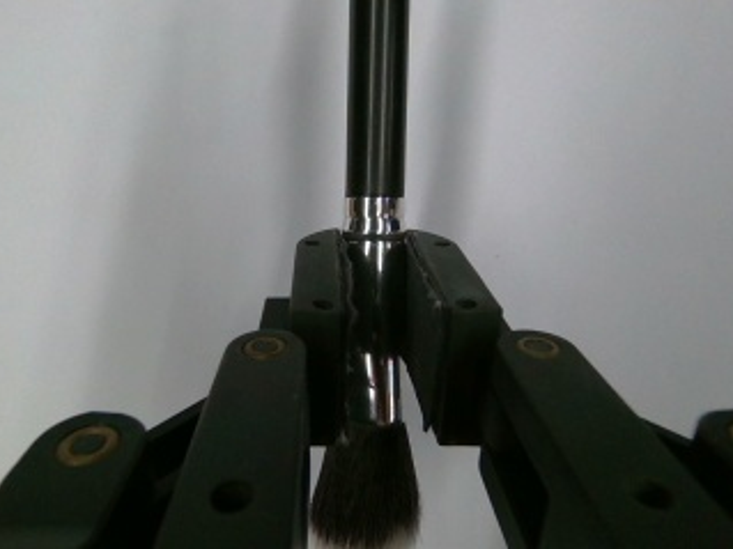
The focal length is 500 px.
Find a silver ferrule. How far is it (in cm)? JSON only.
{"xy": [371, 219], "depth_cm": 9.0}
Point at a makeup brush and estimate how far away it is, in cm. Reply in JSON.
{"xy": [366, 508], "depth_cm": 8.7}
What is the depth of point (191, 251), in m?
0.153
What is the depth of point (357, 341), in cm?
9.1
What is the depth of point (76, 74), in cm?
15.2
